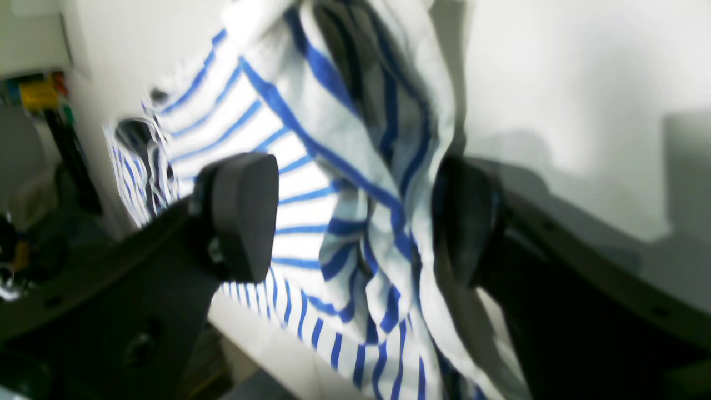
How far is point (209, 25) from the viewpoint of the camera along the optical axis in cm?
18.3

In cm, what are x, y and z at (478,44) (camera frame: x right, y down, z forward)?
(3.7, -4.7, 9.2)

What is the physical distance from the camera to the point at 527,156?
0.093 metres

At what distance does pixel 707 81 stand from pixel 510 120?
41 mm

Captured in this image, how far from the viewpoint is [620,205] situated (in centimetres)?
8.1

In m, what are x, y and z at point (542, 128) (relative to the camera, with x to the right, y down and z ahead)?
(0.054, -0.021, 0.088)

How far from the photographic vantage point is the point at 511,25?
0.085 metres

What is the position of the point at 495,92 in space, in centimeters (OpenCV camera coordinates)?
(4.3, -3.3, 9.3)

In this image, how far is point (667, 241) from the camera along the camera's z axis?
7.7 centimetres

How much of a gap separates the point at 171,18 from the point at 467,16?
21.7 centimetres

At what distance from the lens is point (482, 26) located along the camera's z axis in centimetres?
8.9

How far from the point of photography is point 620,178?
0.080m

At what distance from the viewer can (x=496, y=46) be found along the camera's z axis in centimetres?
8.9

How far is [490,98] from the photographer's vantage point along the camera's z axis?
0.309 feet
